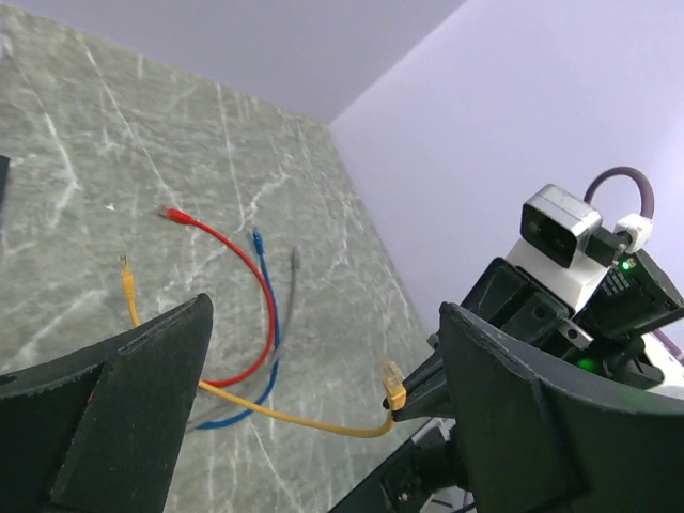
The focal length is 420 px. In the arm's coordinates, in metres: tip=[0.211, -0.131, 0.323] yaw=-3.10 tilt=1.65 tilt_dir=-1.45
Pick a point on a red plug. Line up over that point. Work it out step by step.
Red plug: pixel (172, 214)
Spot straight below the gripper: (28, 493)
Error right in the image ≈ 0.003 m
Error up in the image ≈ 0.322 m
Image right, in the arm's axes = (cos(yaw), sin(yaw)) = (cos(-3.10), sin(-3.10)) = (-0.999, -0.042)
Image up, in the arm's axes = (-sin(yaw), cos(yaw)) = (0.042, -0.999)
Move = error right × image right + error up × image up = 0.003 × (-0.999, -0.042) + 0.322 × (0.042, -0.999) = (0.011, -0.322) m
Target = tip + move = (0.211, -0.131) + (0.011, -0.322) = (0.222, -0.453) m
Length of the move = √(0.011² + (-0.322)²) = 0.322 m
Lined up already (within 0.02 m)? 0.322 ≥ 0.02, so no
